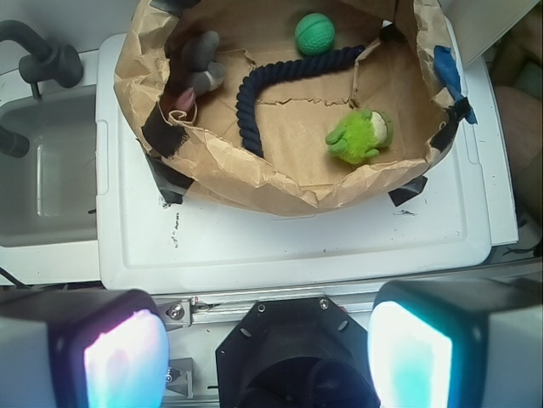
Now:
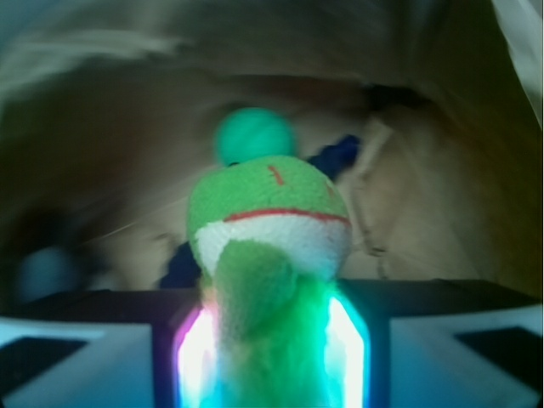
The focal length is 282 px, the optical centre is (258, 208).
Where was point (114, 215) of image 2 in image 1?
[231, 47]
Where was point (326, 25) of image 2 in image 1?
out of view
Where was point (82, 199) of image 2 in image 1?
[222, 31]
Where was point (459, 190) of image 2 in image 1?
[408, 93]
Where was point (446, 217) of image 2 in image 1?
[397, 106]
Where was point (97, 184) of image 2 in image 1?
[232, 26]
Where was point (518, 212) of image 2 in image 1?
[430, 104]
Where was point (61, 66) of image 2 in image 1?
out of view
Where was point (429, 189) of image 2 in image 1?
[394, 90]
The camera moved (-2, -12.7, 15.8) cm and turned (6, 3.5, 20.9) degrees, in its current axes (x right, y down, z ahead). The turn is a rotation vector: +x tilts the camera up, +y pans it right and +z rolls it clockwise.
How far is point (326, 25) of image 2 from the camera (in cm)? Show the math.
Match in image 1: out of view, so can't triangulate
Depth by eye ≈ 9.4 cm
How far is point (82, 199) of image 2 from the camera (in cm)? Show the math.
Match in image 1: (222, 31)
Lens distortion: too large to triangulate
Depth by eye ≈ 15.4 cm
